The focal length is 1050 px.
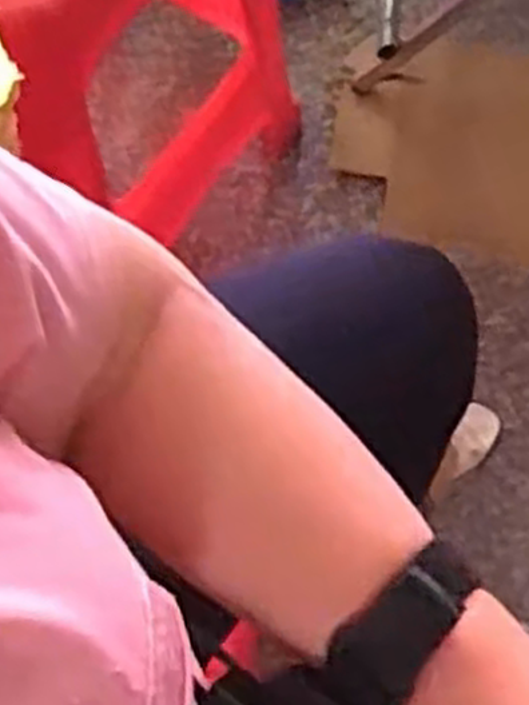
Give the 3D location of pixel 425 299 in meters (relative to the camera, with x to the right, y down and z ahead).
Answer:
(0.108, -0.035, 0.702)

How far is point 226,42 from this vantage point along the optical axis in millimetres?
1304

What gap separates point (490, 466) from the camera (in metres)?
1.117

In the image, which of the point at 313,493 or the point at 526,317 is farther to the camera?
the point at 526,317

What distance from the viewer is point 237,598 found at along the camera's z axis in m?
0.349

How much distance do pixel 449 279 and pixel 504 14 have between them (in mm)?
737

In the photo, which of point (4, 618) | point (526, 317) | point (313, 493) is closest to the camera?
point (4, 618)

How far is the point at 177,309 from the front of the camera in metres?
0.351

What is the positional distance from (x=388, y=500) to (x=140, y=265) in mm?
111

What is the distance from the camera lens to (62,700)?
0.768ft

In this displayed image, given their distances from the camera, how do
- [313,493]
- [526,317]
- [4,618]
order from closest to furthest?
[4,618], [313,493], [526,317]

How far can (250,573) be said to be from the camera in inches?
13.66

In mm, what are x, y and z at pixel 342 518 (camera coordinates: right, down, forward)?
(25, 53, 345)

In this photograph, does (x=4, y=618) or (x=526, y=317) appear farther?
(x=526, y=317)

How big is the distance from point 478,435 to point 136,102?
57.7 cm

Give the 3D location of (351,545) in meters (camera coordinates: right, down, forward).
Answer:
(0.028, 0.061, 0.344)

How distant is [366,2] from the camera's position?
4.247 ft

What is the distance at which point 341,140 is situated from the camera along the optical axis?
1.256 metres

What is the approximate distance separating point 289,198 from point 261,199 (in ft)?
0.109

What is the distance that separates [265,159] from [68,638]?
1.069 meters

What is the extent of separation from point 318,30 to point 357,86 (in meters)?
0.098

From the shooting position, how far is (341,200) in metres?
1.247
